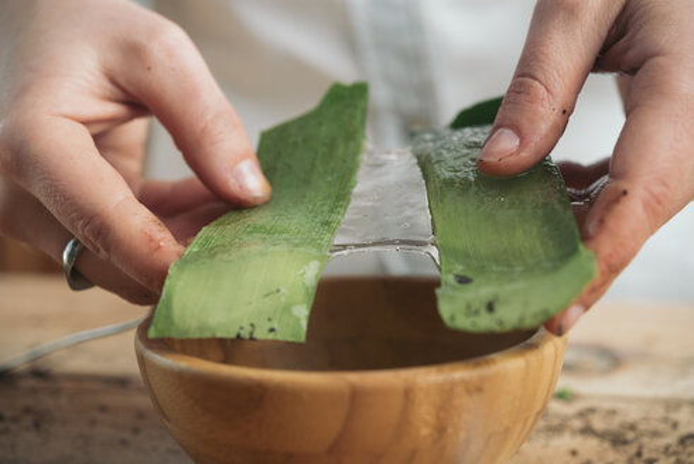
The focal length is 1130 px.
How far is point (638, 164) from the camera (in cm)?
37.4
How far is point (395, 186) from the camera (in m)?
0.439
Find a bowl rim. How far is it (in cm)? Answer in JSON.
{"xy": [274, 374], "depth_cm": 35.0}
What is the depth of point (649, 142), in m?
0.377
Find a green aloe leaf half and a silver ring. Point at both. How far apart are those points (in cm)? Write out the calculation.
Green aloe leaf half: at (273, 236), depth ≈ 40.0 cm
Silver ring: at (71, 268), depth ≈ 47.2 cm
Gap in the image plane ≈ 9.0 cm
Depth gap = 47.2 − 40.0 = 7.2 cm
Straight-line distance = √(gap in the image plane² + depth gap²) = √(9.0² + 7.2²) = 11.5 cm
